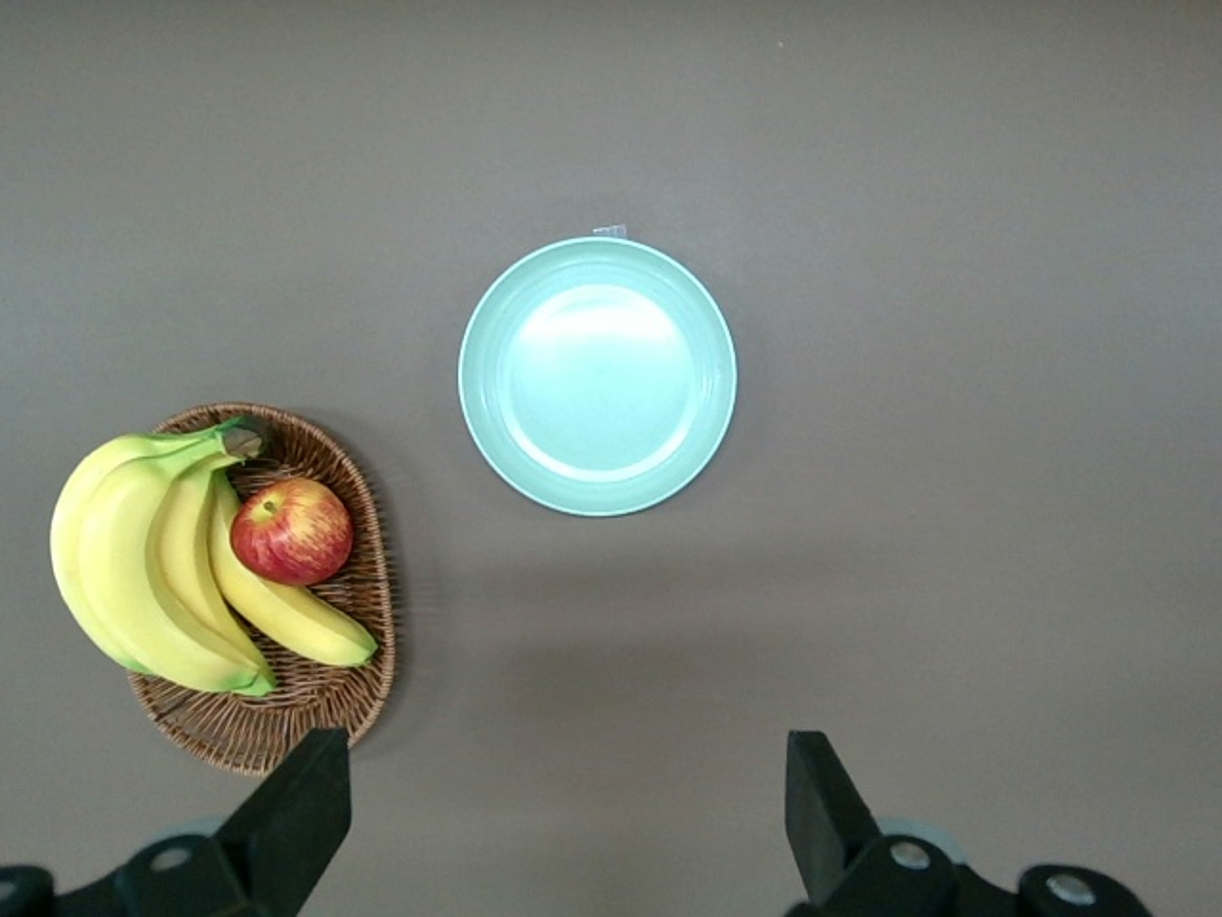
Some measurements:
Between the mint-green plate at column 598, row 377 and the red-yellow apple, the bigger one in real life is the mint-green plate.
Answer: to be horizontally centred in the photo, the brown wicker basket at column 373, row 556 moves right.
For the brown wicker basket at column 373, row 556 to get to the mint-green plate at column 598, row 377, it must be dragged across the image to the right.
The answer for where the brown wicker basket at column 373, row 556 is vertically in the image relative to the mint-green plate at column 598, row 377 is down.
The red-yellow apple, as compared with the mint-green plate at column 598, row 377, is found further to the left in the image.
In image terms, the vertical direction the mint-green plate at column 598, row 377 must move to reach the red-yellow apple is down.
